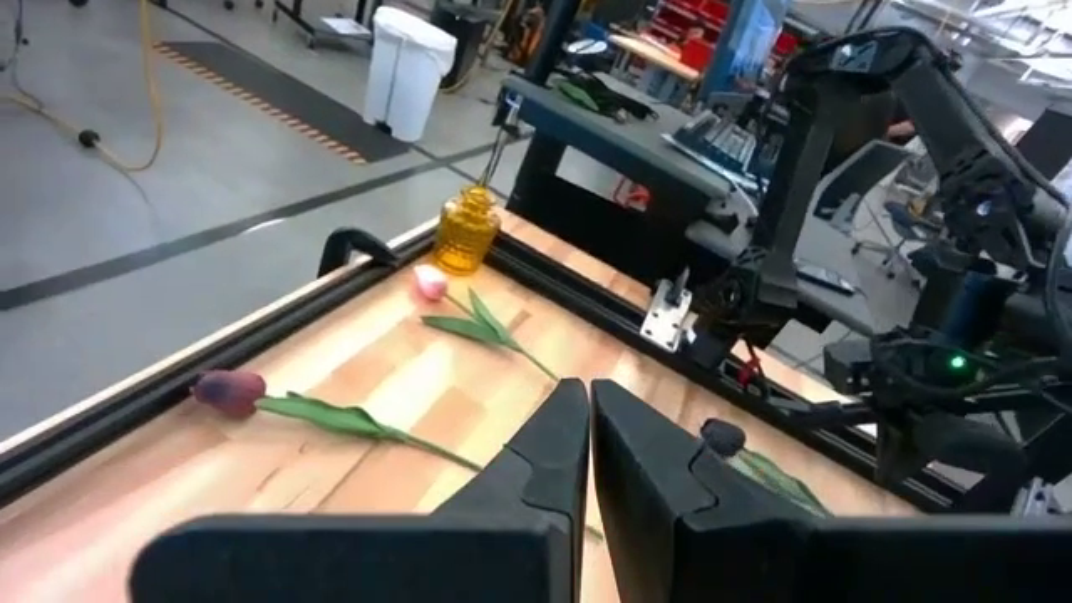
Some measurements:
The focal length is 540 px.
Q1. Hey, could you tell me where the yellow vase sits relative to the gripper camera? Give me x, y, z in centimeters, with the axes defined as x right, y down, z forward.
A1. -8.9, -9.0, 65.5

